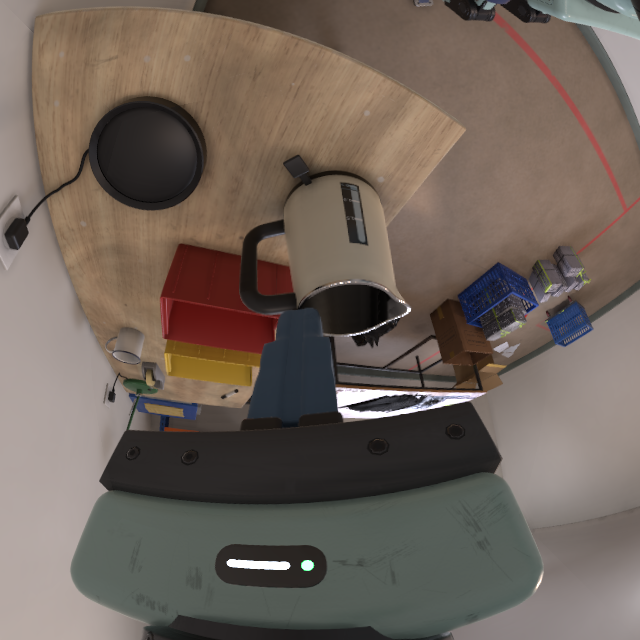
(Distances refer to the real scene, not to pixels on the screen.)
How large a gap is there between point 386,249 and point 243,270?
0.605ft

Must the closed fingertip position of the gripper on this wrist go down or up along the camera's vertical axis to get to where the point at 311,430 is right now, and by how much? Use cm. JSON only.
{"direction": "down", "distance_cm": 1.9}

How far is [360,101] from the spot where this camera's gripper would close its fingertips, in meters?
0.319

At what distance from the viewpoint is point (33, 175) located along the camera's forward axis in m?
0.269

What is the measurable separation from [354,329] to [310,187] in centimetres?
20.5

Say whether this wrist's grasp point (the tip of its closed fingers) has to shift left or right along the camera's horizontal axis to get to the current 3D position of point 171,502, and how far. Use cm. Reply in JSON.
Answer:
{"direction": "left", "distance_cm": 2.2}

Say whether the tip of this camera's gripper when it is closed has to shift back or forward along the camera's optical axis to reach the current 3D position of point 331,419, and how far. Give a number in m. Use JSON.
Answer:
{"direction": "back", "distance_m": 0.076}

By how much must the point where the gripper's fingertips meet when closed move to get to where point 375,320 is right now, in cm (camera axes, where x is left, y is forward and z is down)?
(-8.4, 23.6, -0.6)

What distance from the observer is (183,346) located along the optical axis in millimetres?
604

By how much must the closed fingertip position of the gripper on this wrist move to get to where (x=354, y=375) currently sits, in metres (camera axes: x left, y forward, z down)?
(-0.414, 3.232, 0.645)

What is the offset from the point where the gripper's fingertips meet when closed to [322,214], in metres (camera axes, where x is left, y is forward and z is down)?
(-0.012, 0.192, -0.136)

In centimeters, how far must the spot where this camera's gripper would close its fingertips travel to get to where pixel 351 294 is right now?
29.7

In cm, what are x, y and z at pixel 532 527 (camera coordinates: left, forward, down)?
(-315.8, 275.8, 308.3)

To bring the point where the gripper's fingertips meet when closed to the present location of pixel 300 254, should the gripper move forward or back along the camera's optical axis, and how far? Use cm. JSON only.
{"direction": "forward", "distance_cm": 19.2}

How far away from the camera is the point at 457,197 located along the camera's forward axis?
141.3 centimetres

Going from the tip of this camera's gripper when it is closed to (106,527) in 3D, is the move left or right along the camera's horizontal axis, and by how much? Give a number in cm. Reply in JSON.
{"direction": "left", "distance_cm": 3.6}

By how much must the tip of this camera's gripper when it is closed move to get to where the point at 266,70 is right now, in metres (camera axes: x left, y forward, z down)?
(0.053, 0.098, -0.297)

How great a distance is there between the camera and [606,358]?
8.207 ft

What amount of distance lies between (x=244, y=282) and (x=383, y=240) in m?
0.182

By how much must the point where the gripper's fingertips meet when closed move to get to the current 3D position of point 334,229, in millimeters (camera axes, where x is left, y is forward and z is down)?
(-26, 178, -112)
